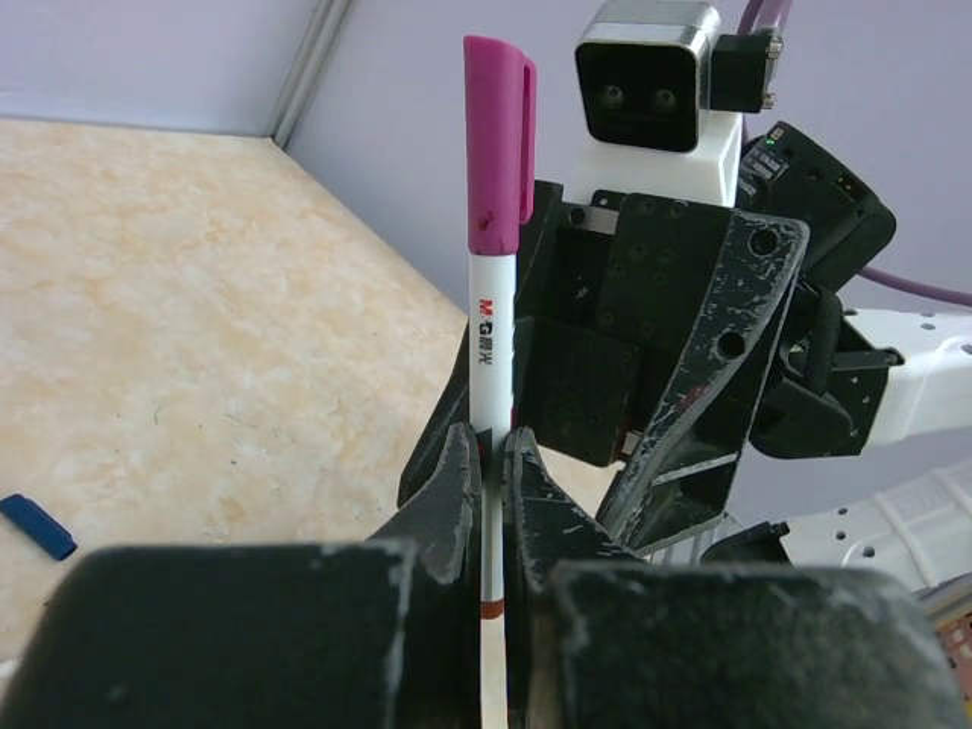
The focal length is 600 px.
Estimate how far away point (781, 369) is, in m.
0.25
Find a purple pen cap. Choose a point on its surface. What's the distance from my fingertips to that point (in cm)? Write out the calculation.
Where the fingertips would meet: at (497, 441), depth ~ 14.9 cm
Purple pen cap: at (501, 75), depth ~ 11.2 cm
Ahead = object depth - fingertip depth = 11.2 - 14.9 = -3.7 cm
Right of the fingertips ~ 0.1 cm
Down from the fingertips ~ -7.4 cm
Total distance = sqrt(ahead**2 + right**2 + down**2) = sqrt((-3.7)**2 + 0.1**2 + (-7.4)**2) = 8.3 cm
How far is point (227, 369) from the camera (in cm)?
45.9
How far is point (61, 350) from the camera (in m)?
0.39
